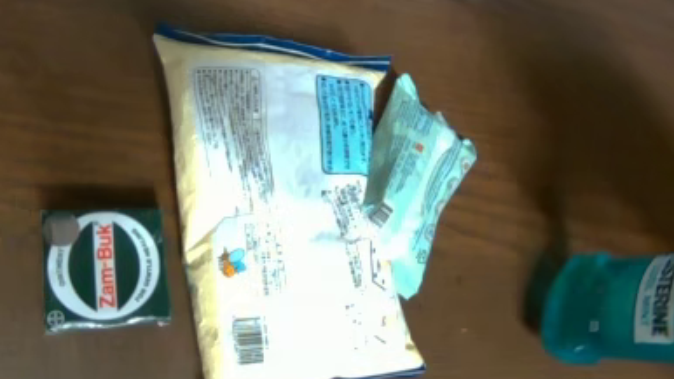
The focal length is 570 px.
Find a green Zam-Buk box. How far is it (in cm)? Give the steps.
Pixel: (105, 243)
Edge pixels: (46, 272), (165, 269)
Apparent size = √((165 − 46)² + (272 − 269)²) = 119 px
Real size ≈ 5.9 cm
Depth = focal length × real size ÷ apparent size = 570 × 5.9 ÷ 119 = 28.3 cm
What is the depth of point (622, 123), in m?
0.478
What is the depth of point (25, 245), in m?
0.304
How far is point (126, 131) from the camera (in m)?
0.333
